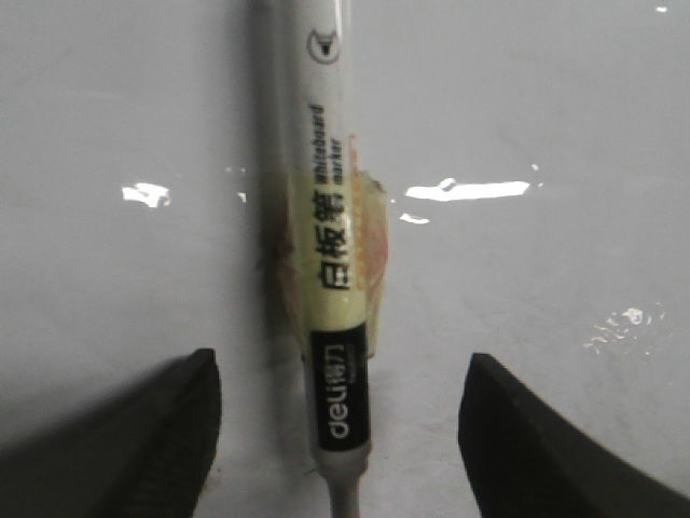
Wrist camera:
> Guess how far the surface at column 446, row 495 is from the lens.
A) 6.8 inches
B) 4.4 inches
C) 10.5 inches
A) 6.8 inches
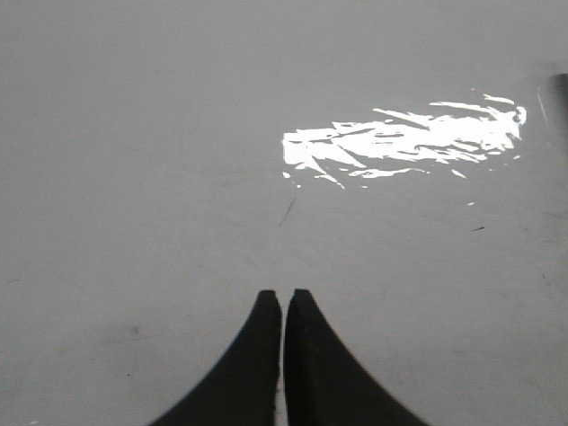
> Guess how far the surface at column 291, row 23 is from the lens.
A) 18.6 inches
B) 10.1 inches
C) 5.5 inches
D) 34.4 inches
B) 10.1 inches
